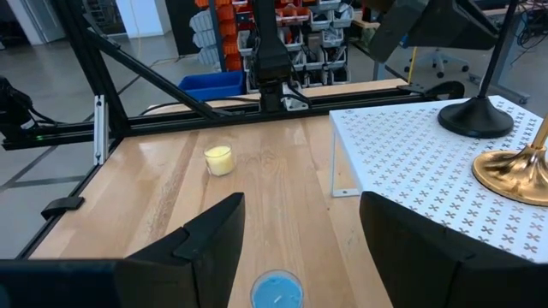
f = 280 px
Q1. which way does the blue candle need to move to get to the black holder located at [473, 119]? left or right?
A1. right

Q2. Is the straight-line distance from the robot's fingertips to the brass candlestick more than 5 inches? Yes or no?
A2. Yes.

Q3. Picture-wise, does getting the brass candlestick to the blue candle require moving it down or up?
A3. down

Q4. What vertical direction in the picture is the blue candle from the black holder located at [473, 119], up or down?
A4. down

